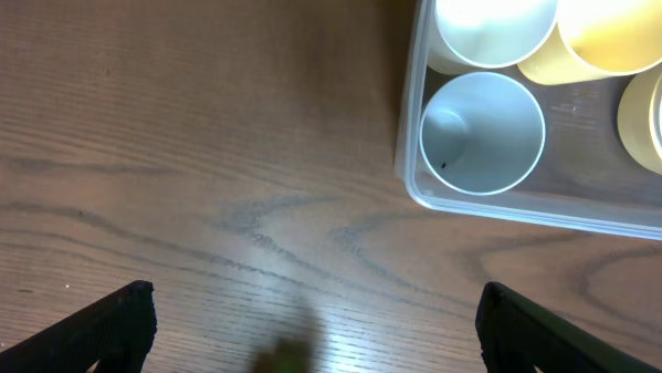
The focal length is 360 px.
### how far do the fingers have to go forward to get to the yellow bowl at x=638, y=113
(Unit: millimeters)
193

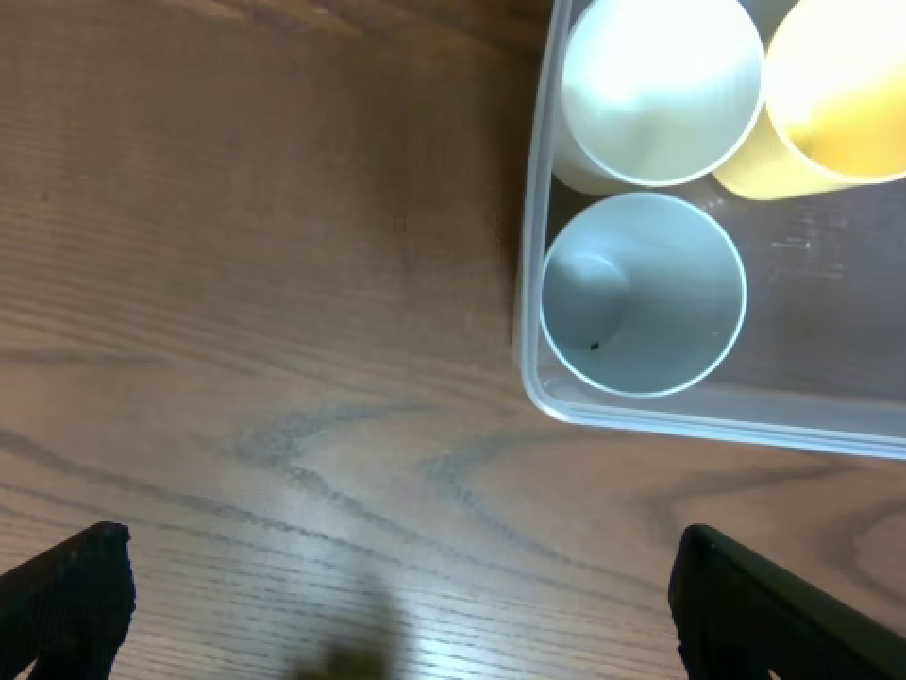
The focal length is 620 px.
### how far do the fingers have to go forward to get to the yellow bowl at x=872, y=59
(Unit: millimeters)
195

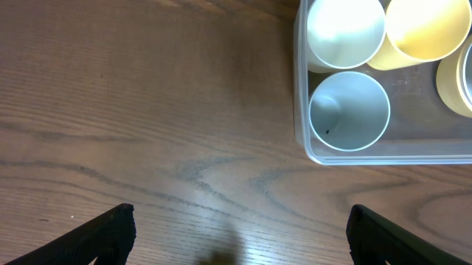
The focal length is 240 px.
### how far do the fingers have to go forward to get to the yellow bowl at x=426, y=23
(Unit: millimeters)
195

